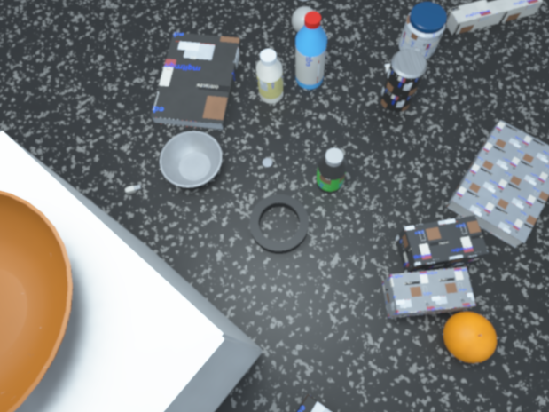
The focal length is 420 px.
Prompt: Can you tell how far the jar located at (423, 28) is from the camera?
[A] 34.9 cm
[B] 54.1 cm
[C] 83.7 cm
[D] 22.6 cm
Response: C

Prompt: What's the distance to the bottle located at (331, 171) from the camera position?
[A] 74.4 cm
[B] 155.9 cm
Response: A

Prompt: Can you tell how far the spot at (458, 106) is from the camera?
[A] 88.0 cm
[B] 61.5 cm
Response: A

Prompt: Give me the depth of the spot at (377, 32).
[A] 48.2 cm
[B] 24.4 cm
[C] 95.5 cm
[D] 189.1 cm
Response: C

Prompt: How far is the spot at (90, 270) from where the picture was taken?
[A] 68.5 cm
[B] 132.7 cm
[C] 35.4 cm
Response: C

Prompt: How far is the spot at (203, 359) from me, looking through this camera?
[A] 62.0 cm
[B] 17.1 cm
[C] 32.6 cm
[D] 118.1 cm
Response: C

